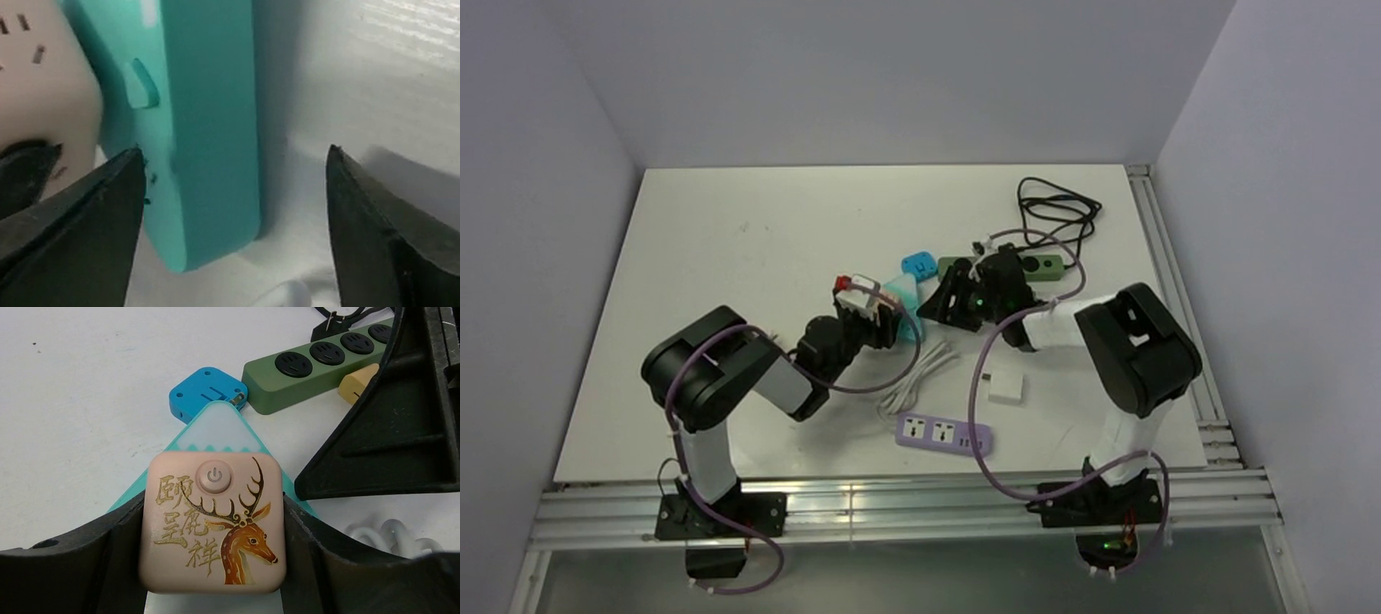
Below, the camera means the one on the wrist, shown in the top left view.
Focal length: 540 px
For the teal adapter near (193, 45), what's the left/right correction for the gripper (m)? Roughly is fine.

0.01 left

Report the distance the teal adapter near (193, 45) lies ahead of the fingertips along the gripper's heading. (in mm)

19

